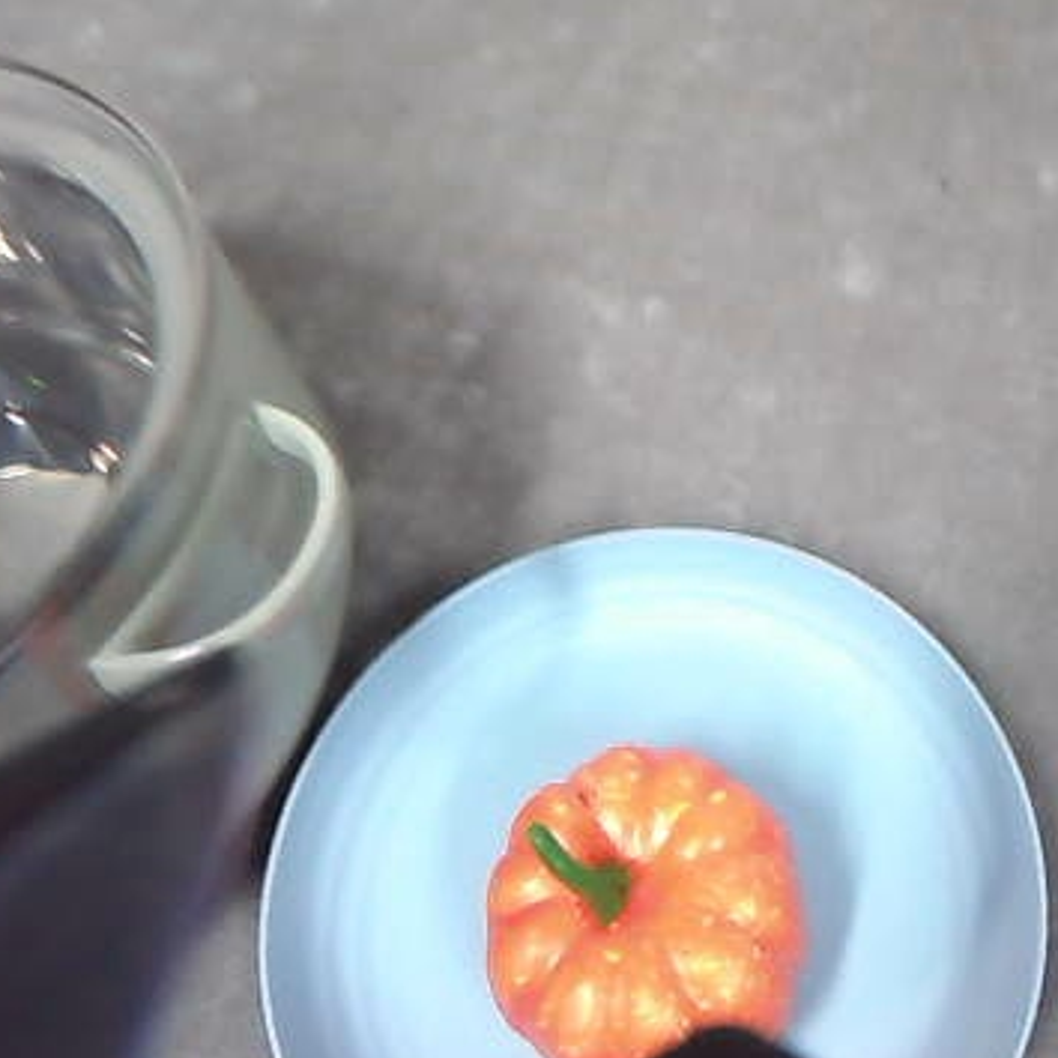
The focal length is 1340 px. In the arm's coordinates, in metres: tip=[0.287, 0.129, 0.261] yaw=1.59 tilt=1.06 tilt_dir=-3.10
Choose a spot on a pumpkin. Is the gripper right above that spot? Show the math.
Pumpkin: at (650, 907)
Going straight down, the gripper lands: below the image
Offset right in the image ≈ -0.017 m
Offset up in the image ≈ 0.044 m
Image right, in the arm's axes = (cos(yaw), sin(yaw)) = (cos(1.59), sin(1.59)) = (-0.019, 1.000)
Image up, in the arm's axes = (-sin(yaw), cos(yaw)) = (-1.000, -0.019)
Move = offset right × image right + offset up × image up = -0.017 × (-0.019, 1.000) + 0.044 × (-1.000, -0.019) = (-0.044, -0.018) m
Target = tip + move = (0.287, 0.129) + (-0.044, -0.018) = (0.243, 0.111) m
Distance to move = √((-0.044)² + (-0.018)²) = 0.048 m
Lined up (within 0.02 m)? 0.048 ≥ 0.02, so no
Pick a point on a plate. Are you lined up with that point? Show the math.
Plate: at (922, 751)
Going straight down, the gripper lands: below the image
Offset right in the image ≈ 0.054 m
Offset up in the image ≈ 0.102 m
Image right, in the arm's axes = (cos(yaw), sin(yaw)) = (cos(1.59), sin(1.59)) = (-0.019, 1.000)
Image up, in the arm's axes = (-sin(yaw), cos(yaw)) = (-1.000, -0.019)
Move = offset right × image right + offset up × image up = 0.054 × (-0.019, 1.000) + 0.102 × (-1.000, -0.019) = (-0.103, 0.052) m
Target = tip + move = (0.287, 0.129) + (-0.103, 0.052) = (0.184, 0.181) m
Distance to move = √((-0.103)² + 0.052²) = 0.115 m
Lined up (within 0.02 m)? 0.115 ≥ 0.02, so no
